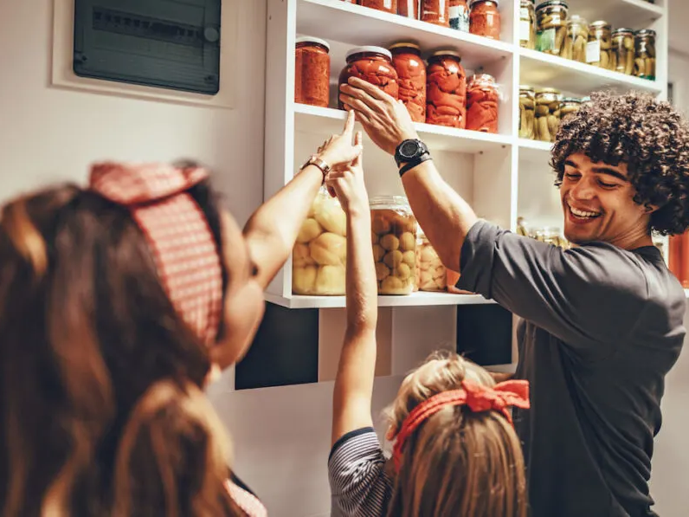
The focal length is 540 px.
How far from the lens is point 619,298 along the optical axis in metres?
0.93

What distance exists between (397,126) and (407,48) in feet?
0.71

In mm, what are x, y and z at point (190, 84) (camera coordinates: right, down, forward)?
(-306, -347, 1089)

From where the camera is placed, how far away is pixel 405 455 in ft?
2.27

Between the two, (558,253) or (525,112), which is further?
(525,112)

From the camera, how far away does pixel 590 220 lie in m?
1.08

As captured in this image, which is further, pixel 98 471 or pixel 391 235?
pixel 391 235

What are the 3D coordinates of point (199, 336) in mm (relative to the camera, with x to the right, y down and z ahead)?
(-125, 67, 472)

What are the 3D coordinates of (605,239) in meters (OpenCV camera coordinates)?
(0.53, -0.04, 1.09)

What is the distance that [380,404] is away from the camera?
136 cm

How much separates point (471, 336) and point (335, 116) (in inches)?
29.1

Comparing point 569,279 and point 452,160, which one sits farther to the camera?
point 452,160

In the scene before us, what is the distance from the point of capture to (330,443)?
4.16ft

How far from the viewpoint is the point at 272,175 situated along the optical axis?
3.62ft

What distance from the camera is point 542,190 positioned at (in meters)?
1.55

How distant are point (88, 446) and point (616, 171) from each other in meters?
1.02

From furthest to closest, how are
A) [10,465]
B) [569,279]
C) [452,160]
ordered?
[452,160], [569,279], [10,465]

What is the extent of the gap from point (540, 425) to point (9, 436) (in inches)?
36.4

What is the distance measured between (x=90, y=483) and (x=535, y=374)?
87 cm

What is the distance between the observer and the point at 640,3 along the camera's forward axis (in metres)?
1.45

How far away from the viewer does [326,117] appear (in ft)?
3.47

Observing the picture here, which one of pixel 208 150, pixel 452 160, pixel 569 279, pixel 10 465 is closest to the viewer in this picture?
pixel 10 465

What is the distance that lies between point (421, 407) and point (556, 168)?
0.78m
